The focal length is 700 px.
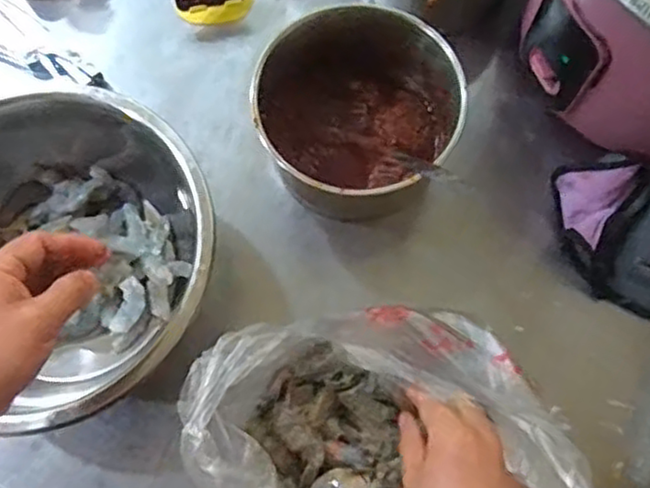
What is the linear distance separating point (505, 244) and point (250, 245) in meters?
0.256

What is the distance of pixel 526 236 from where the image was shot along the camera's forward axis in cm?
72.0

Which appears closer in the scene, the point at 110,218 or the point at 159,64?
the point at 110,218

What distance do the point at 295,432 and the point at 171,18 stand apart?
1.524ft

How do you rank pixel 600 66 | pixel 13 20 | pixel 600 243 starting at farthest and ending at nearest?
pixel 13 20, pixel 600 243, pixel 600 66

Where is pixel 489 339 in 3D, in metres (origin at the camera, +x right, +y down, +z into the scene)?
(0.136, 0.078, 0.588)

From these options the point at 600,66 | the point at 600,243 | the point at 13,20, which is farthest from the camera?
the point at 13,20

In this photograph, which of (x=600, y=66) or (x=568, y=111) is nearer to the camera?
(x=600, y=66)

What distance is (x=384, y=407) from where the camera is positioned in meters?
0.601

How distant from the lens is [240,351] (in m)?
0.518

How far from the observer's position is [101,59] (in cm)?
75.4

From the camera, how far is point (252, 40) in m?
0.762

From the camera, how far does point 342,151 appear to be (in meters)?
0.698

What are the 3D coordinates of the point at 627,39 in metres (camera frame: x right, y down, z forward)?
(0.271, -0.183, 0.616)

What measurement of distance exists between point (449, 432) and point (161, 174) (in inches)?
15.94

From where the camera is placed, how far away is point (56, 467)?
2.056 feet

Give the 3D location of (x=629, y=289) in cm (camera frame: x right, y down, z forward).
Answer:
(28.6, 4.1, 66.6)

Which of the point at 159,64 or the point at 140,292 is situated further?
the point at 159,64

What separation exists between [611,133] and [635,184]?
2.37 inches

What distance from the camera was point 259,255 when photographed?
69.4 cm

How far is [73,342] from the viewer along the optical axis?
66.6cm

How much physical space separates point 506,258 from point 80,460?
0.436m

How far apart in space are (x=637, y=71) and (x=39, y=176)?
0.582 m
